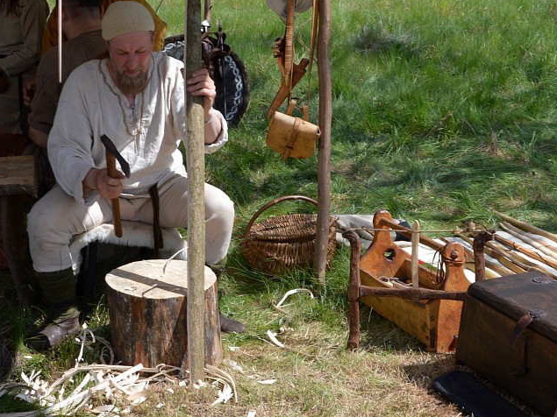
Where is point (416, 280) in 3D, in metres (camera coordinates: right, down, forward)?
(0.63, 0.34, 3.88)

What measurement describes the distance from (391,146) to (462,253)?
257 cm

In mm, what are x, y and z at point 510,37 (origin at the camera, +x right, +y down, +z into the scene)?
(2240, -1652, 8336)

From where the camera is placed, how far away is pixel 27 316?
12.9 feet

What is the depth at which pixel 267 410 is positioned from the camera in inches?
132

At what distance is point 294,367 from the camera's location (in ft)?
12.1

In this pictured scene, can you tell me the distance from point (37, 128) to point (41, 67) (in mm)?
331

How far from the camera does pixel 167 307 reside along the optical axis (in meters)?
3.44

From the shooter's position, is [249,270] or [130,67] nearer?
[130,67]

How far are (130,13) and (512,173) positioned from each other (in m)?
3.20

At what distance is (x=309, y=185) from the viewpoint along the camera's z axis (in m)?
5.73

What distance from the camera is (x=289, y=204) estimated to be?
5362 mm

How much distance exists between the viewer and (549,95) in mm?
7079

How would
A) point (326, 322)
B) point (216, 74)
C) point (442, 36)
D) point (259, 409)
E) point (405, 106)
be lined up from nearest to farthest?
point (259, 409) < point (326, 322) < point (216, 74) < point (405, 106) < point (442, 36)

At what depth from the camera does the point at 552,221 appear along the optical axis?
517cm

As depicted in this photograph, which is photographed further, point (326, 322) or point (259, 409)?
point (326, 322)

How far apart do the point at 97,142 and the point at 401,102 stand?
364cm

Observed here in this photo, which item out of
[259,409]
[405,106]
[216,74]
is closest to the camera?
[259,409]

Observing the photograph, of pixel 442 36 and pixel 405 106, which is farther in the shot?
pixel 442 36

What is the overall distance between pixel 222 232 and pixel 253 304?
0.47 meters

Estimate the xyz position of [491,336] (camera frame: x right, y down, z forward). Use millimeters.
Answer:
(883, 536, 3504)

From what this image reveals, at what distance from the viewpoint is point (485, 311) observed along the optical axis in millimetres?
3527

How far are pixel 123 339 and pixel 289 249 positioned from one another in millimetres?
1183
